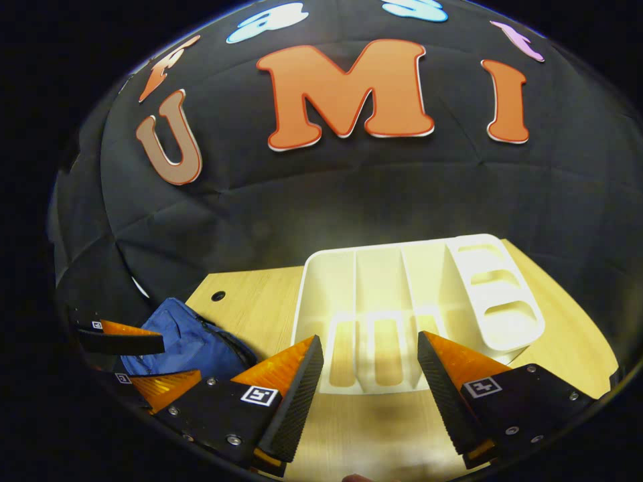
what is distance of the spot at pixel (381, 201) to the camera
Tell me briefly.
Answer: Approximately 19.5 inches.
Between the spot at pixel (535, 258) and the spot at pixel (242, 136), what's closest to the camera? Tell me briefly.
Answer: Looks like the spot at pixel (242, 136).
Which is at less depth: the spot at pixel (202, 199) or the spot at pixel (412, 376)? Tell me briefly.
Answer: That would be the spot at pixel (412, 376).
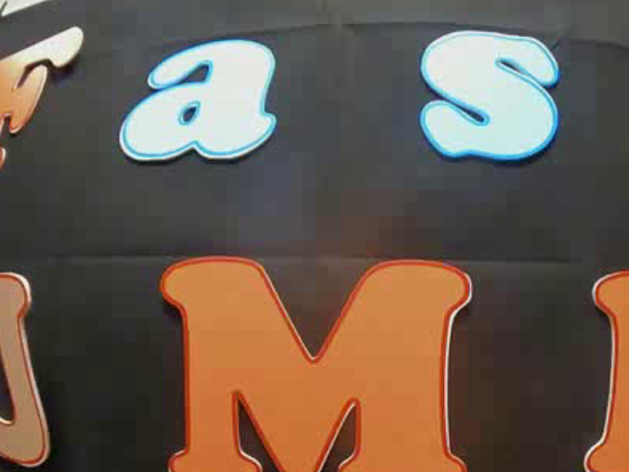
what is distance of the spot at pixel (121, 114) to the camera
Tell me briefly.
Answer: Approximately 28.7 inches.
Between the spot at pixel (545, 29) and the spot at pixel (615, 364), what's closest to the camera? Tell me briefly.
Answer: Looks like the spot at pixel (615, 364).
Which is at less depth: the spot at pixel (548, 458) or the spot at pixel (594, 206)? Tell me briefly.
Answer: That would be the spot at pixel (548, 458).
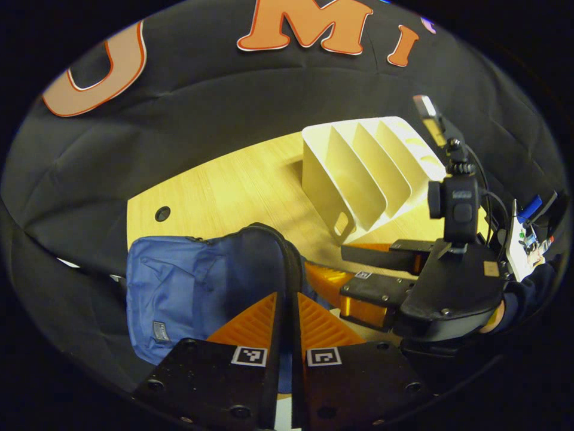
what is distance of the spot at pixel (333, 187) to the camera
Tell me briefly.
Answer: Approximately 14.3 inches.
Which is at less depth: the spot at pixel (266, 193) or the spot at pixel (362, 206)? Tell me briefly.
Answer: That would be the spot at pixel (362, 206).
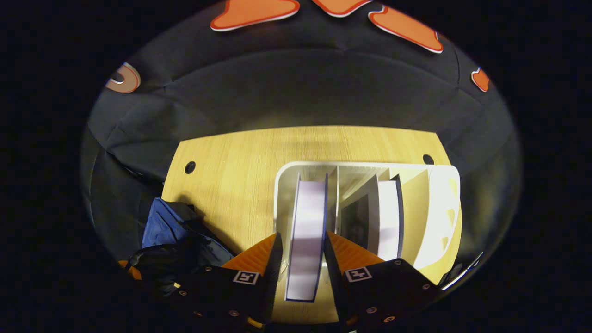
what is distance of the spot at pixel (295, 160) to the camera
Tell me briefly.
Answer: Approximately 16.8 inches.
Which is at less depth: the spot at pixel (363, 190) or the spot at pixel (175, 182)? Tell me briefly.
Answer: That would be the spot at pixel (363, 190).
